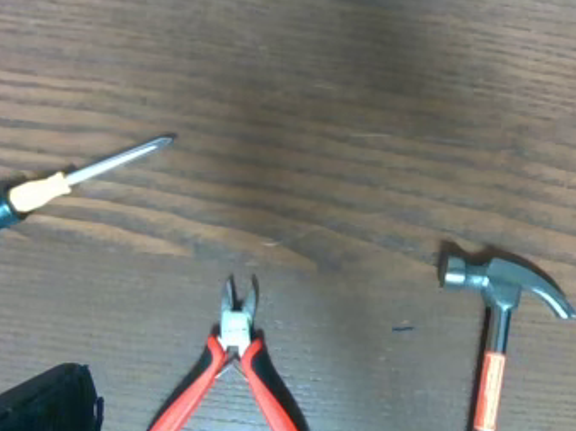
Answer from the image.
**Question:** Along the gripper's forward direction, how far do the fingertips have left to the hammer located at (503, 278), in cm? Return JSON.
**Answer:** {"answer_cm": 15.3}

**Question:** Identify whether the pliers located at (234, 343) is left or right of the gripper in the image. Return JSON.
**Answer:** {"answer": "left"}

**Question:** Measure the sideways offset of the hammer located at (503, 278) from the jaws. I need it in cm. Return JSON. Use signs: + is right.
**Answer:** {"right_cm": 6.5}

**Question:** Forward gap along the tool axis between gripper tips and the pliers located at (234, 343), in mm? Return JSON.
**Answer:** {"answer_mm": 125}

